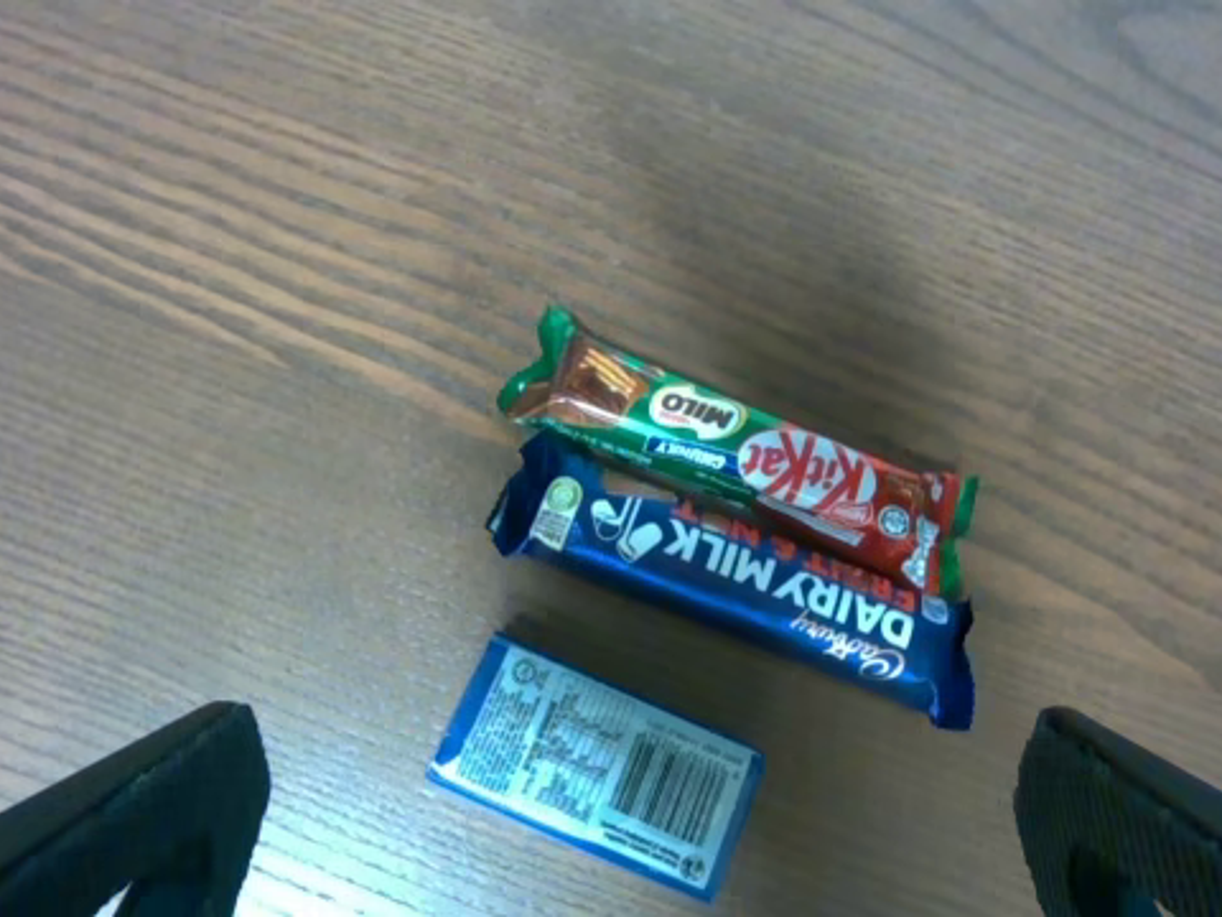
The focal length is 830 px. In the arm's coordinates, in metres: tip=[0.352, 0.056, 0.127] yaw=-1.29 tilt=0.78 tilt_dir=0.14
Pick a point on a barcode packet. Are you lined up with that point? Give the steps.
Barcode packet: at (574, 755)
Where the gripper would land if lowered vertically: (565, 738)
Gap right in the picture: about 0.002 m
Gap up in the picture: about -0.005 m
Picture right, in the arm's axes = (cos(yaw), sin(yaw)) = (cos(-1.29), sin(-1.29)) = (0.277, -0.961)
Picture up, in the arm's axes = (-sin(yaw), cos(yaw)) = (0.961, 0.277)
Move = gap right * picture right + gap up * picture up = 0.002 * (0.277, -0.961) + (-0.005) * (0.961, 0.277) = (-0.004, -0.003) m
Goal = tip + move = (0.352, 0.056) + (-0.004, -0.003) = (0.348, 0.053) m
Length of the move = sqrt((-0.004)^2 + (-0.003)^2) = 0.005 m
Lined up (within 0.02 m)? 0.005 < 0.02, so yes
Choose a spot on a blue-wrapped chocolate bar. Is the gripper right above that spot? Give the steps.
Blue-wrapped chocolate bar: at (581, 518)
Where the gripper would land if lowered vertically: (565, 738)
Gap right in the picture: about 0.003 m
Gap up in the picture: about 0.056 m
Picture right, in the arm's axes = (cos(yaw), sin(yaw)) = (cos(-1.29), sin(-1.29)) = (0.277, -0.961)
Picture up, in the arm's axes = (-sin(yaw), cos(yaw)) = (0.961, 0.277)
Move = gap right * picture right + gap up * picture up = 0.003 * (0.277, -0.961) + 0.056 * (0.961, 0.277) = (0.055, 0.013) m
Goal = tip + move = (0.352, 0.056) + (0.055, 0.013) = (0.407, 0.069) m
Length of the move = sqrt(0.055^2 + 0.013^2) = 0.057 m
Lined up (within 0.02 m)? 0.057 >= 0.02, so no
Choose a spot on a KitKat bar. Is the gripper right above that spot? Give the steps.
KitKat bar: at (879, 510)
Where the gripper would land if lowered vertically: (565, 738)
Gap right in the picture: about 0.086 m
Gap up in the picture: about 0.061 m
Picture right, in the arm's axes = (cos(yaw), sin(yaw)) = (cos(-1.29), sin(-1.29)) = (0.277, -0.961)
Picture up, in the arm's axes = (-sin(yaw), cos(yaw)) = (0.961, 0.277)
Move = gap right * picture right + gap up * picture up = 0.086 * (0.277, -0.961) + 0.061 * (0.961, 0.277) = (0.082, -0.066) m
Goal = tip + move = (0.352, 0.056) + (0.082, -0.066) = (0.434, -0.010) m
Length of the move = sqrt(0.082^2 + (-0.066)^2) = 0.105 m
Lined up (within 0.02 m)? 0.105 >= 0.02, so no
